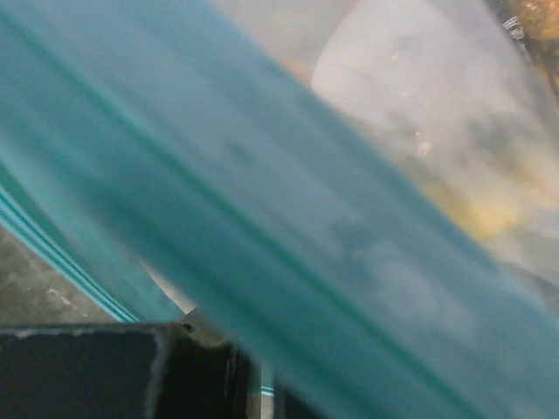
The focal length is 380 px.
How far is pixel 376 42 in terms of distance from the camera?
15.8 cm

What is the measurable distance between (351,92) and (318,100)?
0.015 metres

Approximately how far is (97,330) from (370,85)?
6.02 inches

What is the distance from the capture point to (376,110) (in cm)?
16.4

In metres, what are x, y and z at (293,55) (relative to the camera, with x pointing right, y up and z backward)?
(0.006, 0.064, -0.156)

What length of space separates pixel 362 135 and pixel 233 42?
6.6 cm

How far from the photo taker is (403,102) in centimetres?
16.4

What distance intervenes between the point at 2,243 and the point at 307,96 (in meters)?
0.136

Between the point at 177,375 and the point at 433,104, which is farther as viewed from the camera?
the point at 433,104

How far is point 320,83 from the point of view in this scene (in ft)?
0.524

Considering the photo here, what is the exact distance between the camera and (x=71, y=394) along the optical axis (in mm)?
31

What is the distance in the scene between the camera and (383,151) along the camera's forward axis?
0.167 m

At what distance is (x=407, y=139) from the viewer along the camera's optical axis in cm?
16.7

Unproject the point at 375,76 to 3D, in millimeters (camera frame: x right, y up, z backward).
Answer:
(41, 57, -161)

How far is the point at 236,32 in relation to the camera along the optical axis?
150mm

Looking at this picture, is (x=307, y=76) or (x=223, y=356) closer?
(x=223, y=356)
